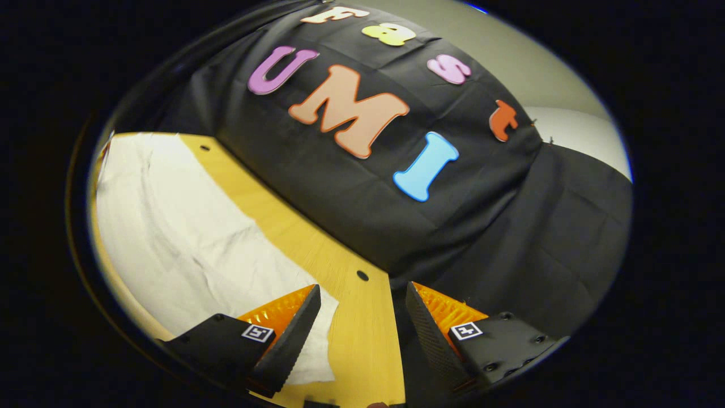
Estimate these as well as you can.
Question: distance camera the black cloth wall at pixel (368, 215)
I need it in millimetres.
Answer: About 680 mm from the camera.

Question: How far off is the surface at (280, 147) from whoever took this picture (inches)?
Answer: Close to 24.1 in.

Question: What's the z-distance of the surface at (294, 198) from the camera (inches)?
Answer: Somewhere near 27.3 in.

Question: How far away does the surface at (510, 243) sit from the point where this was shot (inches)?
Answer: It's about 24.6 in away.

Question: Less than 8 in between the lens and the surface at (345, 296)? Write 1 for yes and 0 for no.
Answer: 0

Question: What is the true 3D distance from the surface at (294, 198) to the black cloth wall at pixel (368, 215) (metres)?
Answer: roughly 0.305 m

